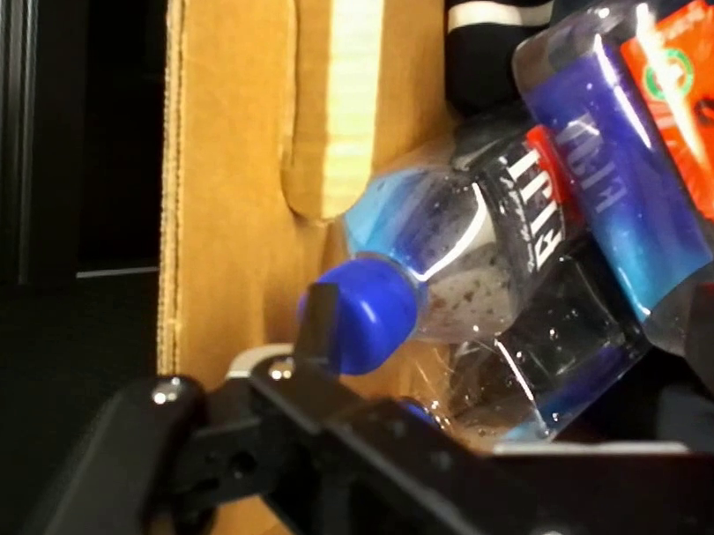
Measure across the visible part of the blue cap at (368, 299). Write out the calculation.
True size ≈ 3.1 cm
Edge pixels: (364, 259), (377, 367)
Size in pixels = √((377 − 364)² + (367 − 259)²) = 109 px
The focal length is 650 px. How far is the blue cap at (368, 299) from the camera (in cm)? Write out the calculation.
Distance from the camera = focal length × true size ÷ size in pixels = 650 × 3.1 ÷ 109 = 18.5 cm
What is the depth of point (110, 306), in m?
1.81
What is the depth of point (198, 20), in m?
0.17
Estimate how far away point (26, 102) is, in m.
0.88
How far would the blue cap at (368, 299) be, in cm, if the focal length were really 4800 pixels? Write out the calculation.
Distance from the camera = focal length × true size ÷ size in pixels = 4800 × 3.1 ÷ 109 = 136.5 cm
